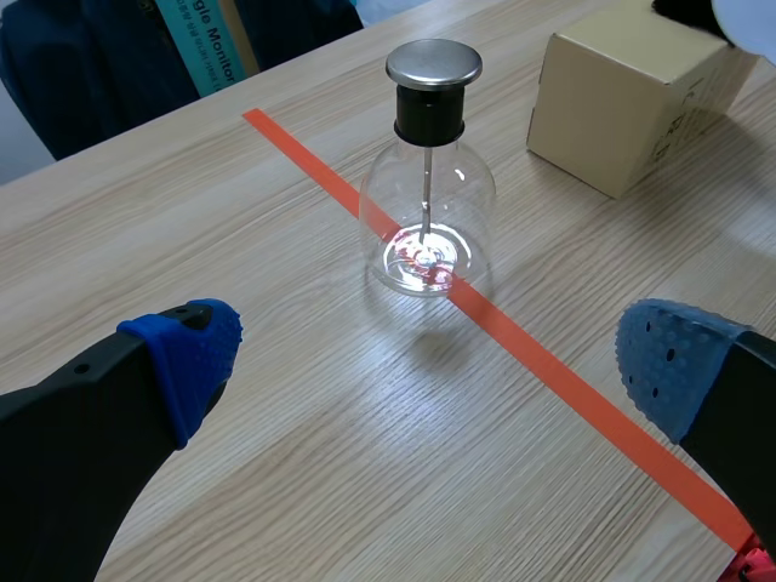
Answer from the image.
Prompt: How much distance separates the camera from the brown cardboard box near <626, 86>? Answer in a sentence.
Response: The z-distance from the camera to the brown cardboard box near <626, 86> is 32.7 centimetres.

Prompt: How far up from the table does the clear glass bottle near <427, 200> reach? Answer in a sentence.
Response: As it sits, the clear glass bottle near <427, 200> is 15.3 centimetres tall.

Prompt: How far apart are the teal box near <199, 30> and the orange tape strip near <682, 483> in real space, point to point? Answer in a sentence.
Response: Going straight from the teal box near <199, 30> to the orange tape strip near <682, 483> covers 62.6 centimetres.

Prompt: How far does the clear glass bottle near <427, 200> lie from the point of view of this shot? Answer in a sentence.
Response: From where the picture was taken, the clear glass bottle near <427, 200> is about 28.6 centimetres away.

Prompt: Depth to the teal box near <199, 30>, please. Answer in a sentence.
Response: The photo places the teal box near <199, 30> at a depth of 54.1 centimetres.

